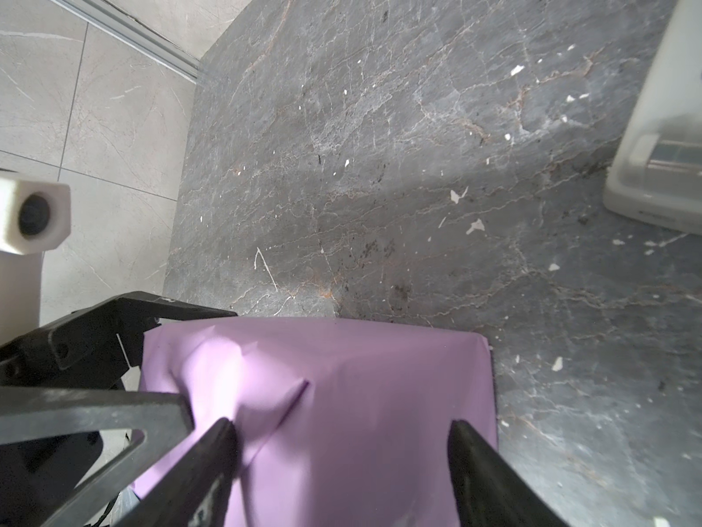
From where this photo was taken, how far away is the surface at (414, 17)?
0.237 m.
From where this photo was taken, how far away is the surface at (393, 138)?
0.236 m.
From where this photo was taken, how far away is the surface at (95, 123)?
0.558 m.
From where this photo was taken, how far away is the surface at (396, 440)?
0.095 m.
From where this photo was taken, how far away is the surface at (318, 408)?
0.077 m.
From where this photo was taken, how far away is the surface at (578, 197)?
0.151 m.
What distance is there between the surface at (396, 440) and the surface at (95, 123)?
0.753 m.
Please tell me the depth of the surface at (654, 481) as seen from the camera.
0.122 m.
